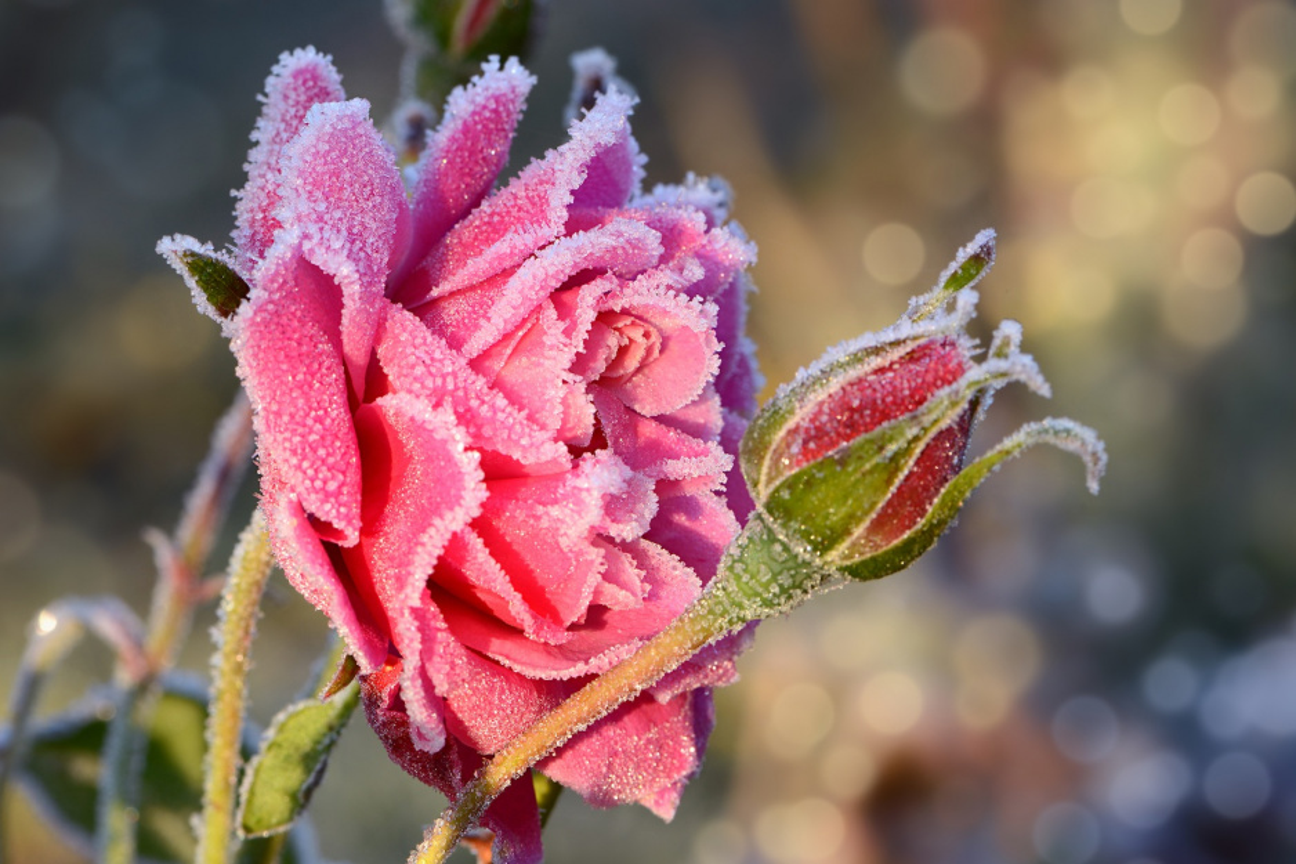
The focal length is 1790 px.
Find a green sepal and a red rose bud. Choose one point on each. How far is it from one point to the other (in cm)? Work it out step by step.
Green sepal: at (970, 483), depth ≈ 16.0 cm
Red rose bud: at (883, 447), depth ≈ 16.0 cm
Difference across the image ≈ 0.8 cm
Depth difference = 16.0 - 16.0 = 0.0 cm
Straight-line distance = √(difference across the image² + depth difference²) = √(0.8² + 0.0²) = 0.8 cm
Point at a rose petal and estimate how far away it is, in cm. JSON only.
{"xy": [347, 216], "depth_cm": 16.1}
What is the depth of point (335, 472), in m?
0.158
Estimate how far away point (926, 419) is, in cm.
15.9
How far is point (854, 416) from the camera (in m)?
0.162
